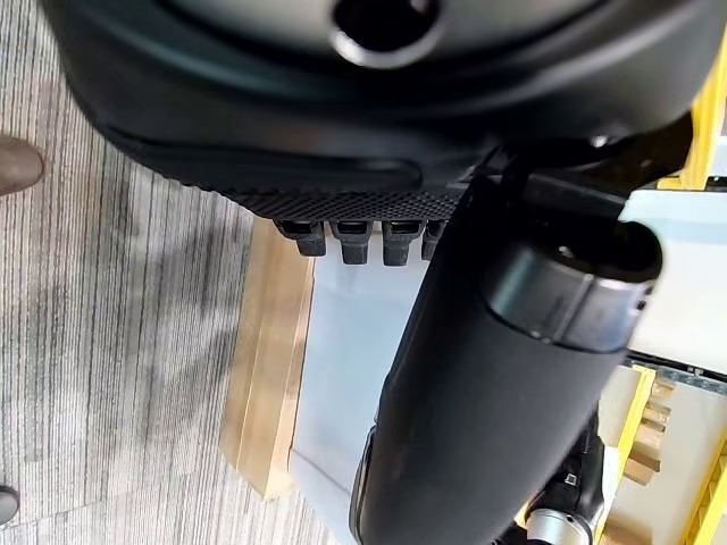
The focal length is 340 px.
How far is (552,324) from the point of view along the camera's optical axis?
0.174 ft

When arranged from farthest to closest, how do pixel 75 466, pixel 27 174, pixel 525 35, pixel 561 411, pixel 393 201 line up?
pixel 75 466 → pixel 27 174 → pixel 393 201 → pixel 561 411 → pixel 525 35

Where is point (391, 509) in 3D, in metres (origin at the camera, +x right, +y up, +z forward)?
(0.003, -0.055, 0.085)

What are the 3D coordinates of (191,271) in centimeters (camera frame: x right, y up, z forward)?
(-29.7, 2.5, 54.3)

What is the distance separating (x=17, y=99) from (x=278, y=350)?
0.44m

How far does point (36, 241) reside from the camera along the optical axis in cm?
42.5

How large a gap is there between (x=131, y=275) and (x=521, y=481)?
1.894 feet

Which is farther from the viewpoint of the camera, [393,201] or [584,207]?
[393,201]

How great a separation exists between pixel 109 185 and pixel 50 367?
25.8 cm

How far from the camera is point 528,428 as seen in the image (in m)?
0.06

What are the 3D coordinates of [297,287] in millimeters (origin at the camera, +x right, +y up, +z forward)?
(-125, -1, 517)

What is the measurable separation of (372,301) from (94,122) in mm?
379

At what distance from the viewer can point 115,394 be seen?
516 millimetres

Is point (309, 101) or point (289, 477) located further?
point (289, 477)

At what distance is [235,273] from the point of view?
58.9cm

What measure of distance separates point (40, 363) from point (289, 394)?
32.8 centimetres

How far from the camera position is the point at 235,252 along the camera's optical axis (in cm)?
58.1

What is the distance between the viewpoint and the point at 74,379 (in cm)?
48.1

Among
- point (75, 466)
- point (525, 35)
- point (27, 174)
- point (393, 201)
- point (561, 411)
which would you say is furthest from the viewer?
point (75, 466)

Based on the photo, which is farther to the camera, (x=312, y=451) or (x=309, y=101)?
(x=312, y=451)

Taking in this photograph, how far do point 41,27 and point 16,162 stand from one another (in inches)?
6.38

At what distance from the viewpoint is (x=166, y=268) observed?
519 mm

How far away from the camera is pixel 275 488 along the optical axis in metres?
0.56
